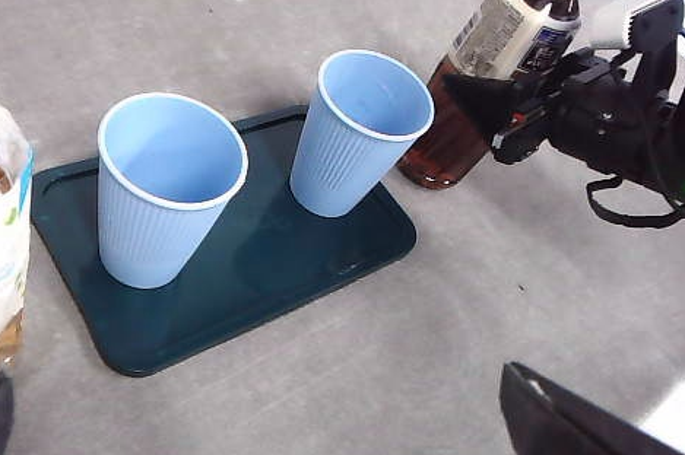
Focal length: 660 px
What does the blue cup at [370, 110] measure across? I need it in mm. Return JSON.
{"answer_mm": 73}
What's the biggest dimension of the blue cup at [370, 110]? I need it in mm. Return JSON.
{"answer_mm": 120}
